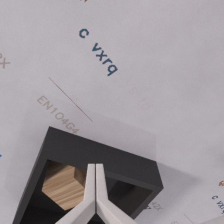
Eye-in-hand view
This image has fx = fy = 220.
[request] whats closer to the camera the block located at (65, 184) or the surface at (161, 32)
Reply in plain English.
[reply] The surface at (161, 32) is closer to the camera.
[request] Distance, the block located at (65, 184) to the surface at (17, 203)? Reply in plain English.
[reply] Estimated: 0.126 m.
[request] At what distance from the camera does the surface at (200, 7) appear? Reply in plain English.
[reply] Somewhere near 0.168 m.
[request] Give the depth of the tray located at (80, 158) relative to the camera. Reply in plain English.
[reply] The camera is 0.206 m from the tray located at (80, 158).
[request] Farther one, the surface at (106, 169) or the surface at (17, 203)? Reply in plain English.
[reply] Looks like the surface at (17, 203).
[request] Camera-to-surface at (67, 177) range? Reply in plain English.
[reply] The depth is 0.210 m.
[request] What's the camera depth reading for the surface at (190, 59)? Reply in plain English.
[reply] Roughly 0.190 m from the viewpoint.
